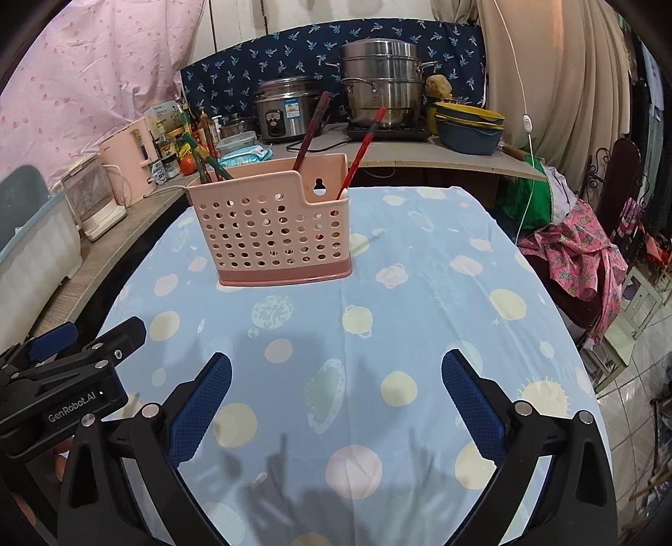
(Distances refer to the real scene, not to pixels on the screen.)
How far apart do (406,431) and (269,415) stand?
121 mm

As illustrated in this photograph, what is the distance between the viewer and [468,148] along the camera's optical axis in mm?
645

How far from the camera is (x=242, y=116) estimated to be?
3.455 ft

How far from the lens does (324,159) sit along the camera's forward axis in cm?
29.0

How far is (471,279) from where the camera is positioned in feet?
1.017

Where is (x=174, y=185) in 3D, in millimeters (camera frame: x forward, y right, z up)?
(616, -479, 285)

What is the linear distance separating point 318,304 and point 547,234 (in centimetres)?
90.5

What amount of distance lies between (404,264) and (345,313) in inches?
4.43

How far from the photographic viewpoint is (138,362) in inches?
9.77

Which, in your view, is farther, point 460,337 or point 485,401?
point 460,337

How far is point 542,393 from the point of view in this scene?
0.611ft

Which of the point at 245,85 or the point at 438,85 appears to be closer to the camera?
the point at 438,85

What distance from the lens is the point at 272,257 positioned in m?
0.308

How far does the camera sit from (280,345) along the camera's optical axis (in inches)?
10.38

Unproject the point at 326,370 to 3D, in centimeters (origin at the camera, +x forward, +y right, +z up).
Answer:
(24.0, -1.0, -8.5)

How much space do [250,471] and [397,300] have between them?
0.236m

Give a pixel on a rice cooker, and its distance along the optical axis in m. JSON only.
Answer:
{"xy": [282, 109], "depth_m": 0.762}

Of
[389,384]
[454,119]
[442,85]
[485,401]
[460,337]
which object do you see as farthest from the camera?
[442,85]
